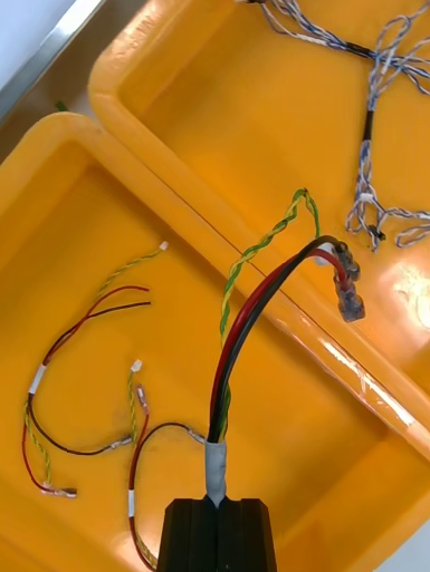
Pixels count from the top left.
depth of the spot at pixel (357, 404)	33.9 centimetres
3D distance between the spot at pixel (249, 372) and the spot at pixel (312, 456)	8.8 centimetres
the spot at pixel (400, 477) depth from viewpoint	30.7 centimetres
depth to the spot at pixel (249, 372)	32.9 centimetres
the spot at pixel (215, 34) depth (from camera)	29.1 centimetres
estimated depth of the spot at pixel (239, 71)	29.6 centimetres
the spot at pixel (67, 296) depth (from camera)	31.1 centimetres
